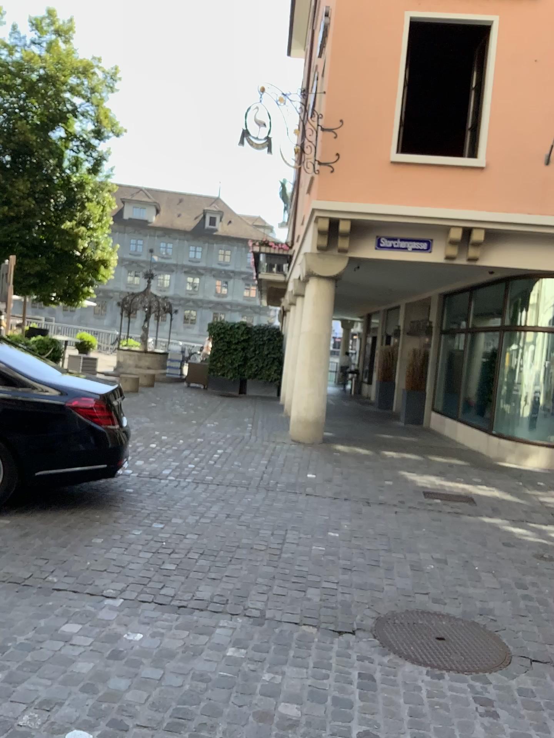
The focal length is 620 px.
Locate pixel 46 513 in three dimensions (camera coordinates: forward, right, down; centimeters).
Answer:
(490, -183, 116)

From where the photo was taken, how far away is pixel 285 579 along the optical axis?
3.96 m

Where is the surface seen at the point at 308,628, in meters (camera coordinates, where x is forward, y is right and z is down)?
(3.32, 0.16, 1.40)

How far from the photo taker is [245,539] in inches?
183

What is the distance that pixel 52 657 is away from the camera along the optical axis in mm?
2797

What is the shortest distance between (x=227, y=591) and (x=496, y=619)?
160 cm

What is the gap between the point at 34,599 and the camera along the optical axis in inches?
134

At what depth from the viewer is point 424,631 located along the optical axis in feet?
11.3

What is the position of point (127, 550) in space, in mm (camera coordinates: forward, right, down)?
(4246, -1036, 1260)

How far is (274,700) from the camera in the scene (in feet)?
8.55

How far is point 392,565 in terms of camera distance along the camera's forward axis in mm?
4363

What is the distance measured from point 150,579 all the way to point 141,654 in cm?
92

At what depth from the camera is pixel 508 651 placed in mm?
3283

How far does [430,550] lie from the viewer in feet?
15.4
